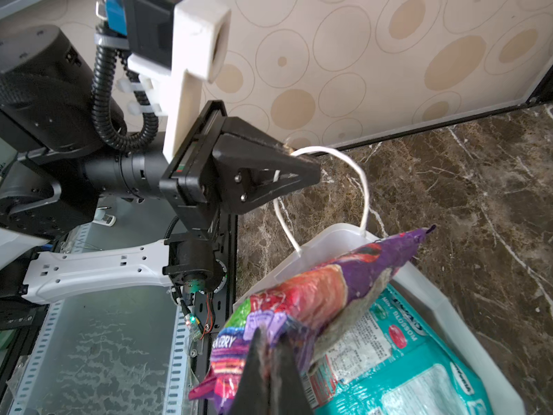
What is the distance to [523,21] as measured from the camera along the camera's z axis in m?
0.427

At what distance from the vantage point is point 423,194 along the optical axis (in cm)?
47.5

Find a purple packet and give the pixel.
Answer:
(352, 280)

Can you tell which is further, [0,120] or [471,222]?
[471,222]

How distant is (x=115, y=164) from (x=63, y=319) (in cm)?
59.1

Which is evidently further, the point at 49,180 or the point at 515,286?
the point at 515,286

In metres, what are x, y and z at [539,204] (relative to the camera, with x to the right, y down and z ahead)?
(0.460, -0.006, 0.418)

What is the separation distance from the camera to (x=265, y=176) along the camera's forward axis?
20.3 cm

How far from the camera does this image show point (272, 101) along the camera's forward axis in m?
0.520

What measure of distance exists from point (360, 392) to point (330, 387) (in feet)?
0.090

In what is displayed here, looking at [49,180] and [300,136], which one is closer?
[49,180]

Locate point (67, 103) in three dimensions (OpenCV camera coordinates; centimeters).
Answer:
(-13.1, -6.1, 14.1)

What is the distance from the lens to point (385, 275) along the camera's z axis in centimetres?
12.7

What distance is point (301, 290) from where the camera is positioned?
0.097 metres

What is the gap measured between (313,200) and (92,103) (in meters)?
0.439

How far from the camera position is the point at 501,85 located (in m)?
0.532

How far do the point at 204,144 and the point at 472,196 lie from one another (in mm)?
513

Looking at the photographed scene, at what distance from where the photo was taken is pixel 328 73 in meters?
0.476
